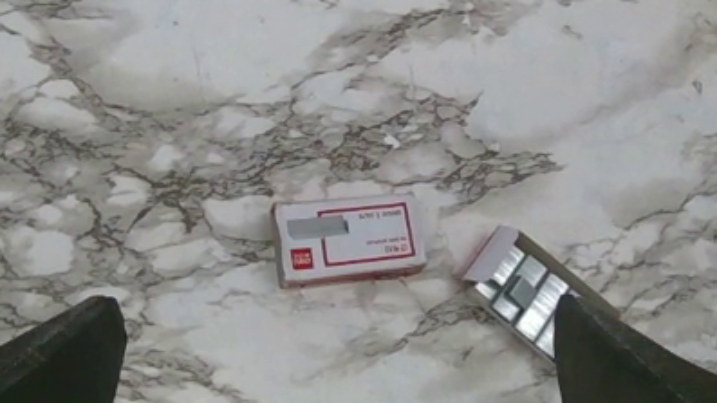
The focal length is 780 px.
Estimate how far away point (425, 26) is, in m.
0.42
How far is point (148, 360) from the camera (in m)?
0.35
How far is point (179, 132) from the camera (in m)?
0.38
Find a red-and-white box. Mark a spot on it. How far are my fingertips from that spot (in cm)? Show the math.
Where the fingertips would meet: pixel (335, 314), depth ≈ 14.9 cm
Red-and-white box: pixel (347, 241), depth ≈ 36.3 cm
Ahead = object depth − fingertip depth = 36.3 − 14.9 = 21.4 cm
Right of the fingertips ≈ -0.5 cm
Down from the fingertips ≈ -0.7 cm
Distance = √(ahead² + right² + down²) = √(21.4² + (-0.5)² + (-0.7)²) = 21.4 cm
